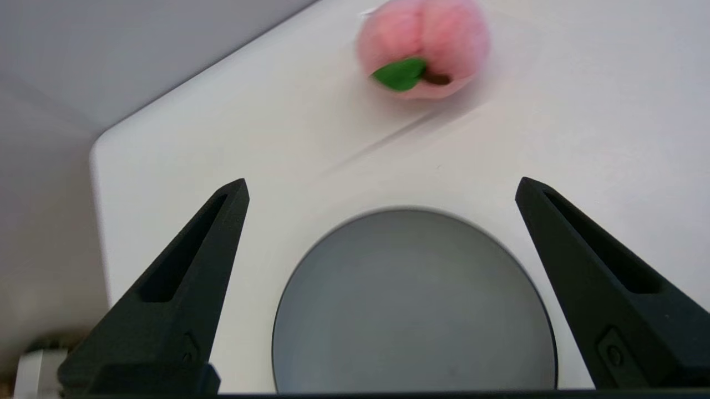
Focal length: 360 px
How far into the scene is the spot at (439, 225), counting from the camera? Around 0.305 m.
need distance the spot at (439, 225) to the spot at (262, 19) Around 0.347 m.
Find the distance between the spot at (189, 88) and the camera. Around 0.470 m.
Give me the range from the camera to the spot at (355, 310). Around 0.313 m.
